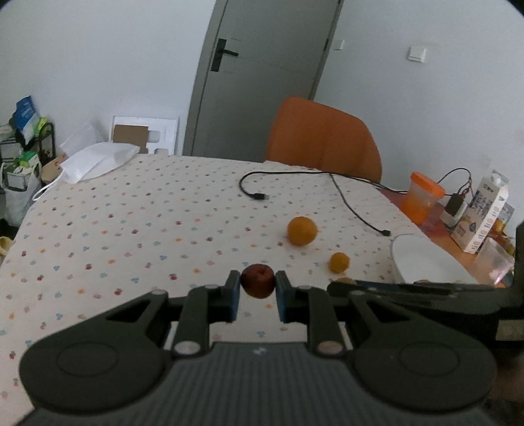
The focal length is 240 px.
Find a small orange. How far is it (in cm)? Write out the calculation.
Position in the image: (303, 229)
Edges: (287, 231), (317, 231)
Span in the image = 317 - 287 = 30 px
Physical span ≈ 3.9 cm
Distance = focal length · physical span / span in the image = 240 · 3.9 / 30 = 31.2 cm
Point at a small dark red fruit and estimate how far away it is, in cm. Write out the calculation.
Position in the image: (257, 278)
Edges: (258, 263), (258, 298)
Span in the image = 298 - 263 = 35 px
Physical span ≈ 2.2 cm
Distance = focal length · physical span / span in the image = 240 · 2.2 / 35 = 15.1 cm
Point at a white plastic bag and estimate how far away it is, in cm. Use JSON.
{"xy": [95, 160], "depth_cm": 30.8}
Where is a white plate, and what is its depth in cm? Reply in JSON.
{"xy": [417, 259], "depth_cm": 33.6}
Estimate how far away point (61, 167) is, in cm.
26.5
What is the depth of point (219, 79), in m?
1.40
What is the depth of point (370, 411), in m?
0.03
